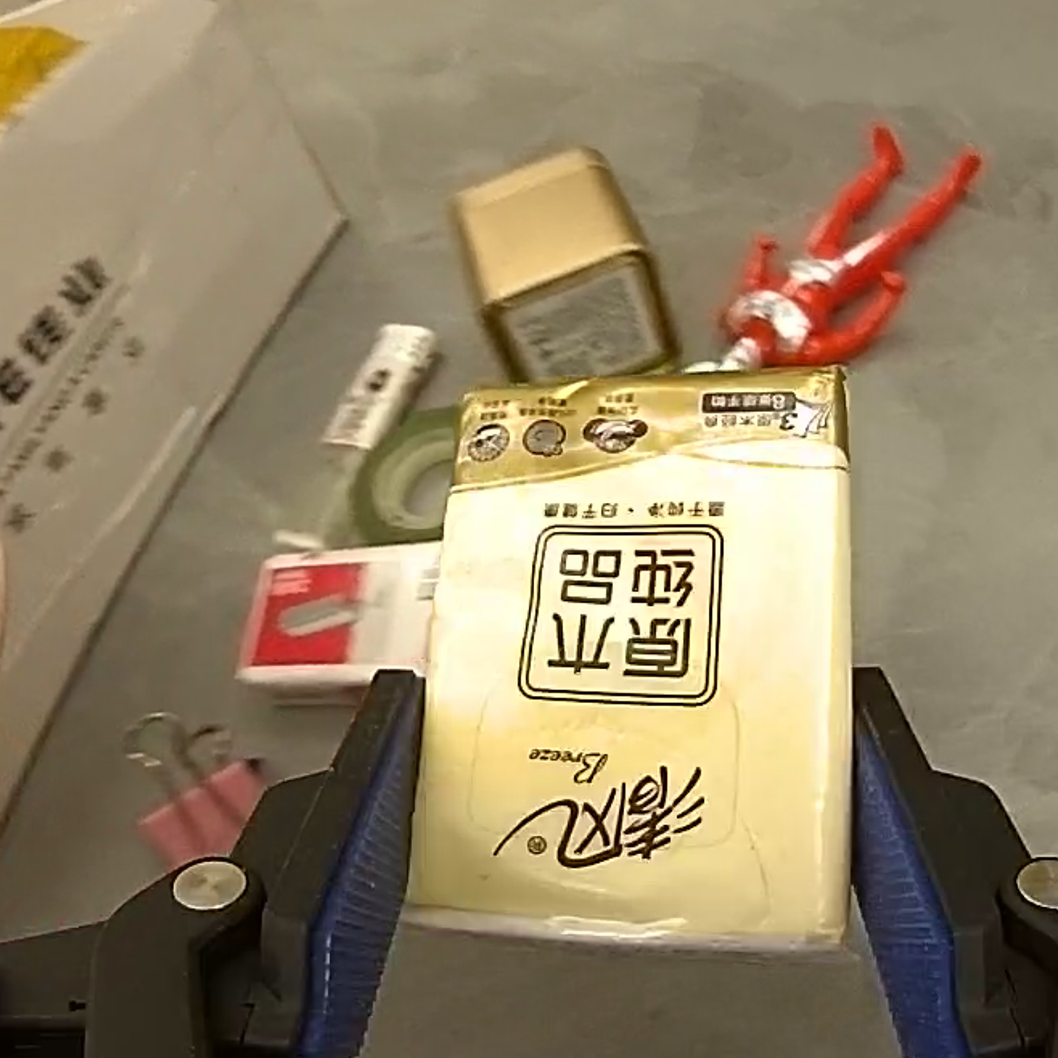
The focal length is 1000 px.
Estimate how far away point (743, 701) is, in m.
0.106
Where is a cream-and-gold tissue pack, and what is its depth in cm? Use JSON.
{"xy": [635, 660], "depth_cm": 11.1}
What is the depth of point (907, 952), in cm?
7.9
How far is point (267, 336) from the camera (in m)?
0.332
